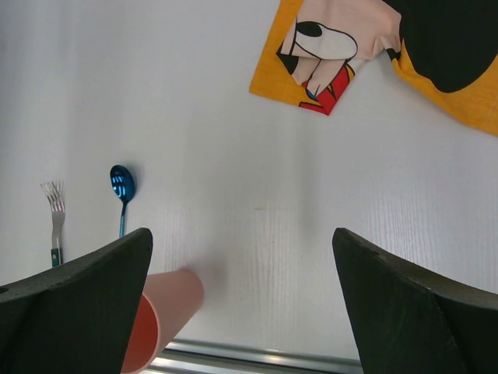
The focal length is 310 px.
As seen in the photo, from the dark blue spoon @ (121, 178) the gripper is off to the right.
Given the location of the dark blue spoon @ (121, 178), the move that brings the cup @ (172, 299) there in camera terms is 0.10 meters to the left, 0.13 meters up and 0.11 meters forward.
